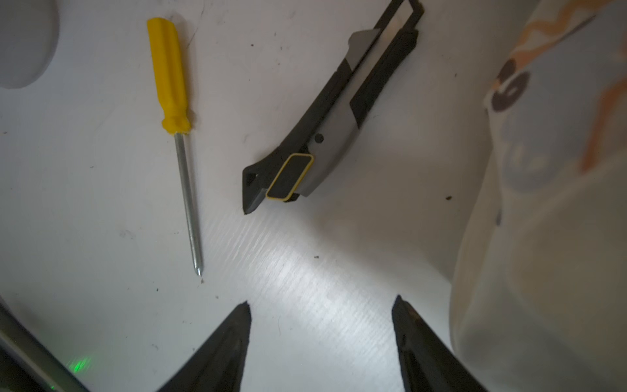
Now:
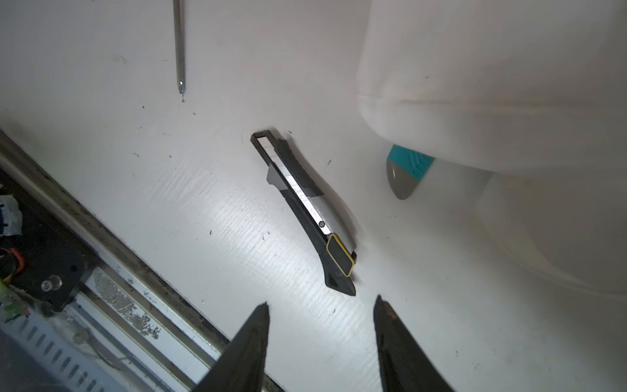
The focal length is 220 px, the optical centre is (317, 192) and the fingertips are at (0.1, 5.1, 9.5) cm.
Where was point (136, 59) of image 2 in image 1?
[144, 232]
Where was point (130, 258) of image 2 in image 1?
out of view
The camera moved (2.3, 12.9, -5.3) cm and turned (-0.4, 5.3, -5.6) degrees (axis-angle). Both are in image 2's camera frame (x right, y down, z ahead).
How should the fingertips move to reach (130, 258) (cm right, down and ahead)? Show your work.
In image 1: out of view, so can't triangulate
Depth ~ 21.4 cm
Right of the camera ~ -18.3 cm
Down from the camera ~ 6.0 cm
Offset = (right, down, depth) - fingertips = (-18.3, 6.0, 21.4) - (0.1, 5.1, 9.5) = (-18.4, 0.9, 11.9) cm
If I closed now, would that point be between the fingertips? no
